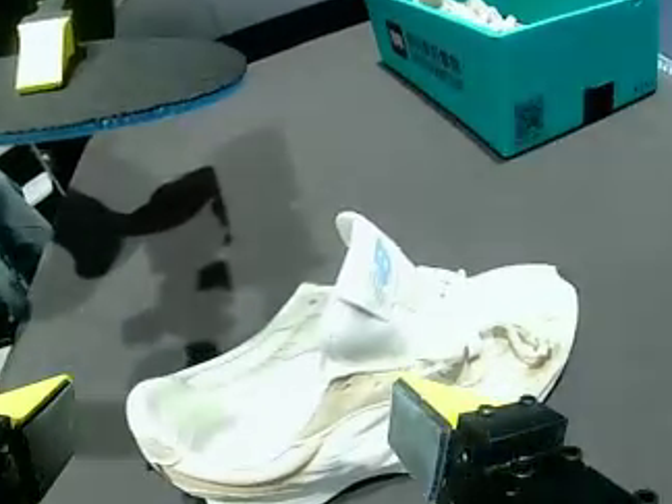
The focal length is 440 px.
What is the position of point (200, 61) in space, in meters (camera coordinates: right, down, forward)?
(-0.057, -0.084, 0.174)

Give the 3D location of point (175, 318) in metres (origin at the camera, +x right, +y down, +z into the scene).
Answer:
(-0.155, 0.066, 0.406)

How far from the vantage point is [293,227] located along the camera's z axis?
0.463 meters

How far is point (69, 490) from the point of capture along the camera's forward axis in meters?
0.280

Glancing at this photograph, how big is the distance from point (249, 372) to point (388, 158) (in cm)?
33.2

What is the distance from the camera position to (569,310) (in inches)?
10.09

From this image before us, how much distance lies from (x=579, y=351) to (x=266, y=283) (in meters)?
0.285

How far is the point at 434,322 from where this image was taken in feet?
0.720

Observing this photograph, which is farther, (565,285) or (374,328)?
(565,285)

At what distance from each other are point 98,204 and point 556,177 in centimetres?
64.5

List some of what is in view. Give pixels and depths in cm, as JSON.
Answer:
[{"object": "shoe", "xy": [359, 361], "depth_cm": 19.6}, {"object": "insole", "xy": [63, 98], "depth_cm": 14.0}]

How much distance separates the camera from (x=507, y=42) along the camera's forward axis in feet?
1.196

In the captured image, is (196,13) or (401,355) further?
(196,13)

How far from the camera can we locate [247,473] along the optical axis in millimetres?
201

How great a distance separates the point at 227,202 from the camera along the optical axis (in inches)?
20.81

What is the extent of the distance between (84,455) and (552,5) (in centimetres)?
85.7

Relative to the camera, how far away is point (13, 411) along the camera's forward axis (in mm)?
68

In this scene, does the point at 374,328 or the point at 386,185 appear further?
the point at 386,185
